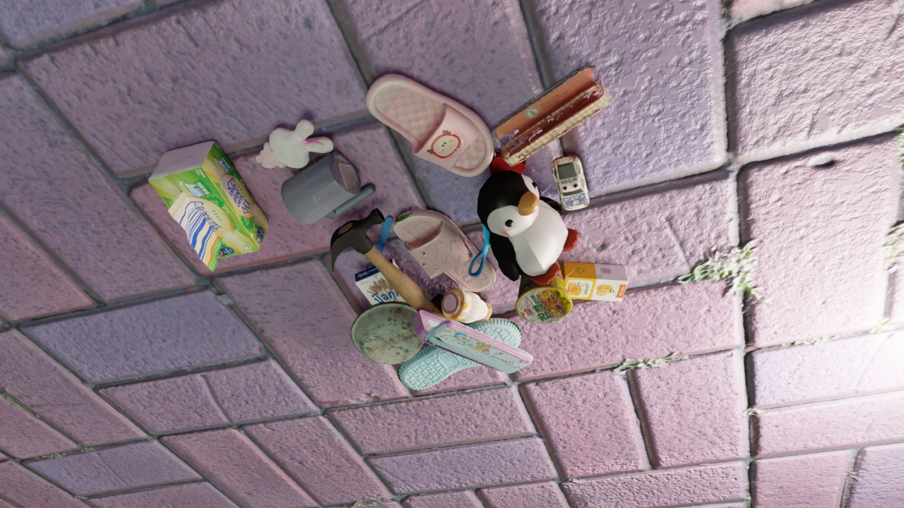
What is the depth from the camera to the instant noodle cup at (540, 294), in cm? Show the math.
Opposite edges: (530, 276), (547, 324)
Real size parallel to the image plane ~ 9.1 cm
Size in the image = sqrt((547 - 530)**2 + (324 - 276)**2) = 51 px
Focal length ~ 650 px
Distance from the camera = focal length * real size / size in the image = 650 * 9.1 / 51 = 116.0 cm
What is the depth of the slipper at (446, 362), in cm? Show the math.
Opposite edges: (400, 381), (517, 325)
Real size parallel to the image plane ~ 27.3 cm
Size in the image = sqrt((517 - 400)**2 + (381 - 325)**2) = 130 px
Distance from the camera = focal length * real size / size in the image = 650 * 27.3 / 130 = 136.5 cm
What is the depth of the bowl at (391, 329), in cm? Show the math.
Opposite edges: (352, 342), (422, 342)
Real size parallel to the image plane ~ 14.0 cm
Size in the image = 422 - 352 = 70 px
Distance from the camera = focal length * real size / size in the image = 650 * 14.0 / 70 = 130.0 cm
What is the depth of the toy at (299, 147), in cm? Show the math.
Opposite edges: (256, 162), (314, 128)
Real size parallel to the image plane ~ 10.7 cm
Size in the image = sqrt((314 - 256)**2 + (162 - 128)**2) = 67 px
Distance from the camera = focal length * real size / size in the image = 650 * 10.7 / 67 = 103.8 cm
